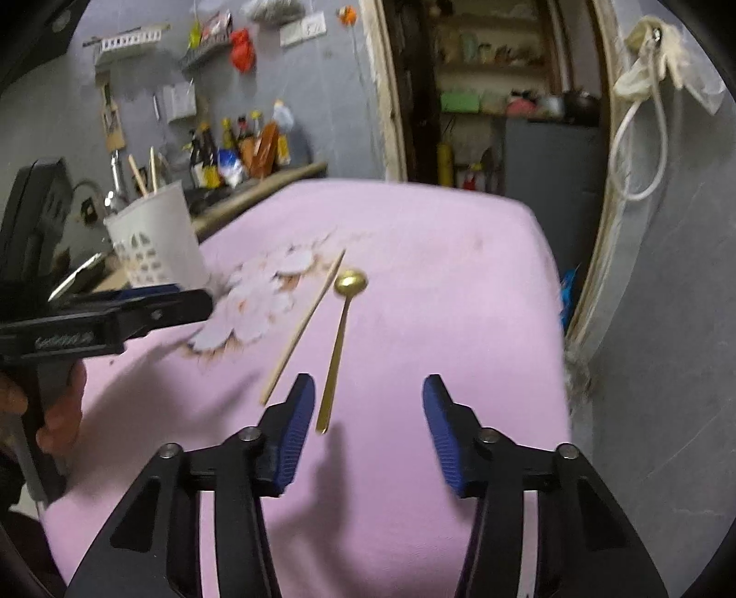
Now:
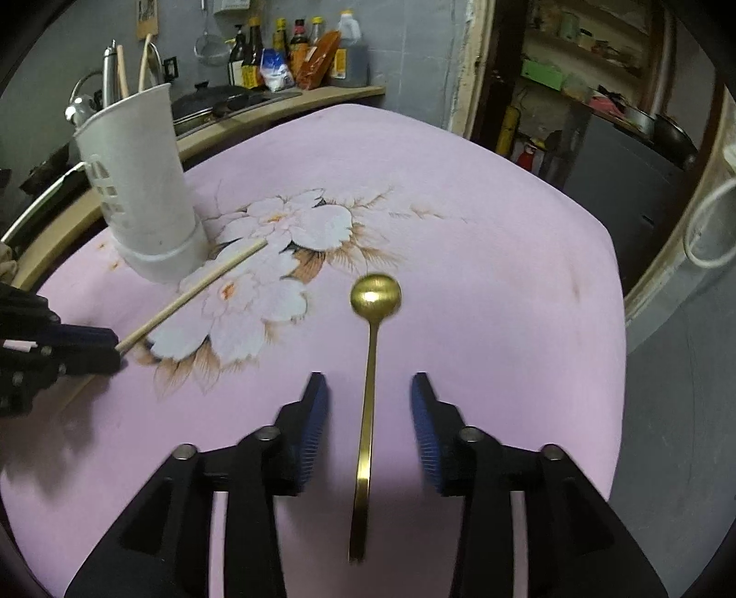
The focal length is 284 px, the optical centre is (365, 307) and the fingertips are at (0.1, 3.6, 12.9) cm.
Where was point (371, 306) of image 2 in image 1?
[347, 287]
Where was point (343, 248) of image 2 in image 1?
[311, 268]
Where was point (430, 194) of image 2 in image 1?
[365, 223]
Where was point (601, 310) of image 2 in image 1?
[504, 253]
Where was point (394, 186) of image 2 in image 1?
[338, 225]
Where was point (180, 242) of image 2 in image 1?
[202, 285]
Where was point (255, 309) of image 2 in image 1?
[260, 310]
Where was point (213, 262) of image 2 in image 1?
[228, 295]
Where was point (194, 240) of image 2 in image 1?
[211, 285]
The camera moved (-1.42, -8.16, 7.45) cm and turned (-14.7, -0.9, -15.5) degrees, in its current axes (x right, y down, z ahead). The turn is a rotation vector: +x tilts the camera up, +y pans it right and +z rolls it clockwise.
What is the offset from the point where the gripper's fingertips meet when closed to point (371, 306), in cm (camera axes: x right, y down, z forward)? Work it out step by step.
In image 1: (347, 287)
Lens distortion: small
Without the rotation = (347, 287) rotated by (14.7, 0.9, 15.5) degrees = (367, 208)
Shift in y = 208 - 306 = -98 px
Pixels from centre = 208 - 307 = -99 px
Depth = (focal length × move down - pixels from centre × move ahead) / shift = (284 × (-8.16) - (-99) × 7.45) / (-98) = (-2317.44 - (-737.55)) / (-98) = -1579.89 / (-98) = 16.1 cm
Right of the camera = (x - centre x) × depth / focal length = (371 - 365) × 16.1 / 284 = 0.3 cm
Down from the camera = (y - centre y) × depth / focal length = (306 - 307) × 16.1 / 284 = -0.1 cm
Offset = (right, down, depth) - fingertips = (0.3, -0.1, 16.1) - (0.1, 3.6, 12.9) = (0.2, -3.7, 3.2) cm
Would closing now pinch that exact spot? no
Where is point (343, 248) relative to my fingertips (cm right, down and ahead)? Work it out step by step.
In image 1: (311, 268)
Lens distortion: small
Without the rotation = (311, 268) rotated by (14.7, 0.9, 15.5) degrees = (335, 176)
Shift in y = 176 - 248 = -72 px
Pixels from centre = 176 - 307 = -131 px
Depth = (focal length × move down - pixels from centre × move ahead) / shift = (284 × (-8.16) - (-131) × 7.45) / (-72) = (-2317.44 - (-975.95)) / (-72) = -1341.49 / (-72) = 18.6 cm
Right of the camera = (x - centre x) × depth / focal length = (343 - 365) × 18.6 / 284 = -1.4 cm
Down from the camera = (y - centre y) × depth / focal length = (248 - 307) × 18.6 / 284 = -3.9 cm
Offset = (right, down, depth) - fingertips = (-1.4, -3.9, 18.6) - (0.1, 3.6, 12.9) = (-1.5, -7.5, 5.7) cm
Would closing now pinch that exact spot? no
